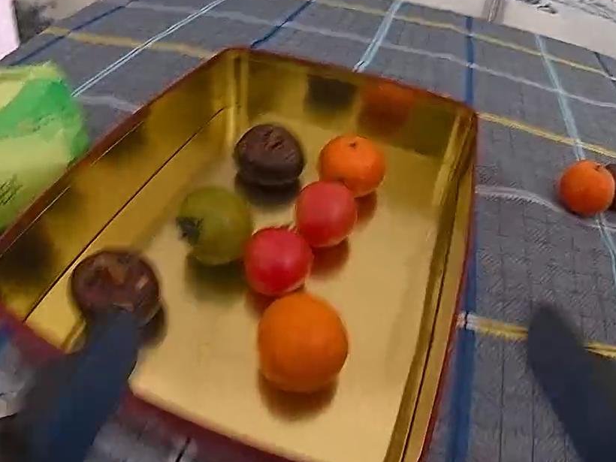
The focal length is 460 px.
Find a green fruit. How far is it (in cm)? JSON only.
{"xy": [212, 218], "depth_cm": 20.5}
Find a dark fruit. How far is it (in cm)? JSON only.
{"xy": [270, 157], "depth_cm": 26.0}
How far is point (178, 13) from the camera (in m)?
0.486
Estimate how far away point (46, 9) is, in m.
0.790
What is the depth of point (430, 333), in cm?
20.5
